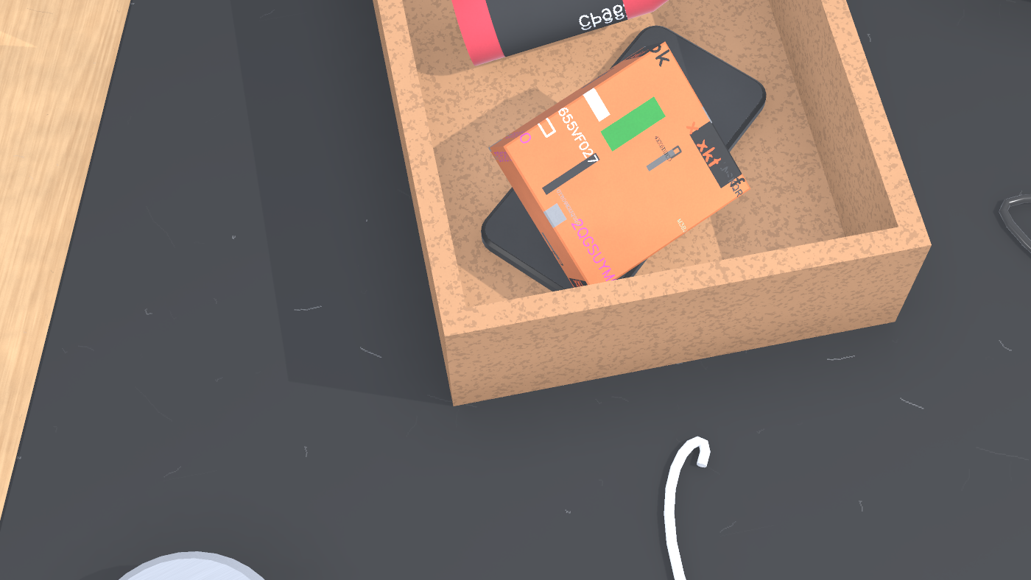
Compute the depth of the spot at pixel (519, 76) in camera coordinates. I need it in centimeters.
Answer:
The depth is 78.7 centimetres.
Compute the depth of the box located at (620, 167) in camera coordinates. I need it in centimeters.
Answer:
The depth is 70.1 centimetres.
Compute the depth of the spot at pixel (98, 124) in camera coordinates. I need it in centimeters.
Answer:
The depth is 175.5 centimetres.
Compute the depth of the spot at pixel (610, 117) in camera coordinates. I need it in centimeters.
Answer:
The depth is 69.8 centimetres.
